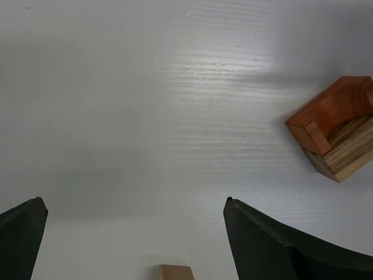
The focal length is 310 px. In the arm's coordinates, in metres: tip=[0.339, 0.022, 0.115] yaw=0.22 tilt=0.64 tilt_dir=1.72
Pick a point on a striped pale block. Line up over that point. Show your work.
Striped pale block: at (355, 148)
Spot straight below the gripper: (130, 160)
Offset right in the image ≈ 0.176 m
Offset up in the image ≈ 0.013 m
Image right, in the arm's axes = (cos(yaw), sin(yaw)) = (cos(0.22), sin(0.22)) = (0.976, 0.218)
Image up, in the arm's axes = (-sin(yaw), cos(yaw)) = (-0.218, 0.976)
Move = offset right · image right + offset up · image up = 0.176 · (0.976, 0.218) + 0.013 · (-0.218, 0.976) = (0.169, 0.051) m
Goal = tip + move = (0.339, 0.022) + (0.169, 0.051) = (0.508, 0.073) m
Distance to move = √(0.169² + 0.051²) = 0.177 m
Already lined up (within 0.02 m)? 0.177 ≥ 0.02, so no
